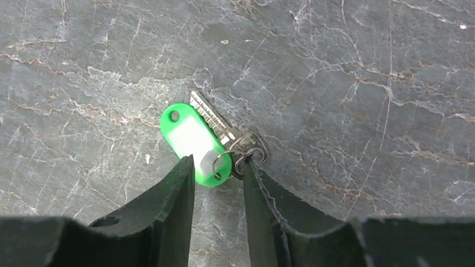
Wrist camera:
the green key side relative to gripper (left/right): Left
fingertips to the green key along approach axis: 0.7 in
